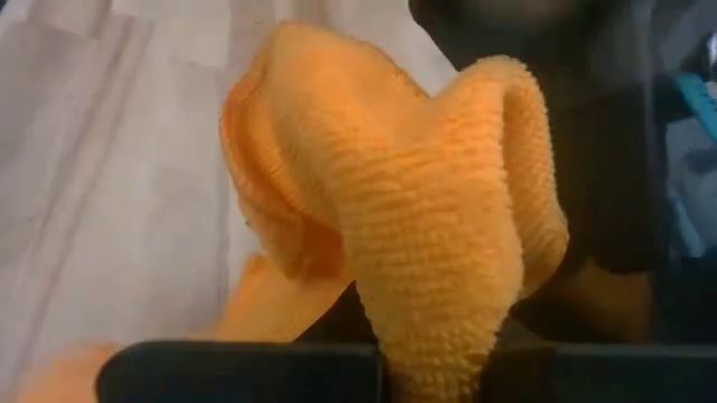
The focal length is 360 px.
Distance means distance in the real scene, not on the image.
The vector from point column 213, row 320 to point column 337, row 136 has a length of 13.9cm.
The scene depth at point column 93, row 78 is 20.8cm.
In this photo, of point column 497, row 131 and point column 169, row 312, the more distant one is point column 169, row 312.
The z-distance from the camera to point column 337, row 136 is 7.0cm.
